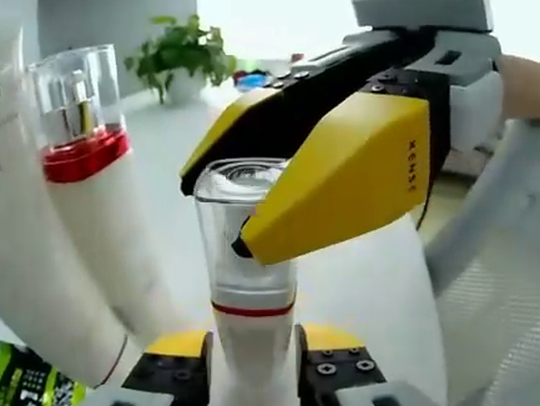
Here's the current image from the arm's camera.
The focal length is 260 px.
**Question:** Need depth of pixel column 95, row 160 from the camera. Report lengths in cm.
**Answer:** 8.2 cm.

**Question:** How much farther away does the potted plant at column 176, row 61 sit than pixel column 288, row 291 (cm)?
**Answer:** 64.8 cm.

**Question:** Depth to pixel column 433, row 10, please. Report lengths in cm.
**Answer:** 7.9 cm.

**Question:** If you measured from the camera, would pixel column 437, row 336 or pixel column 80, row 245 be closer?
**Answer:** Pixel column 80, row 245.

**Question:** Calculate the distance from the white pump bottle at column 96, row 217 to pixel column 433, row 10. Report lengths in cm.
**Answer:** 17.1 cm.

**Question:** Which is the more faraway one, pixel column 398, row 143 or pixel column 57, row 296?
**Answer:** Pixel column 57, row 296.

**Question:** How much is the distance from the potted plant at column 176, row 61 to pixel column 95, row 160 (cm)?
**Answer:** 81.4 cm.

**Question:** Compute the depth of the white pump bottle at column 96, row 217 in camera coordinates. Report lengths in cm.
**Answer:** 8.8 cm.

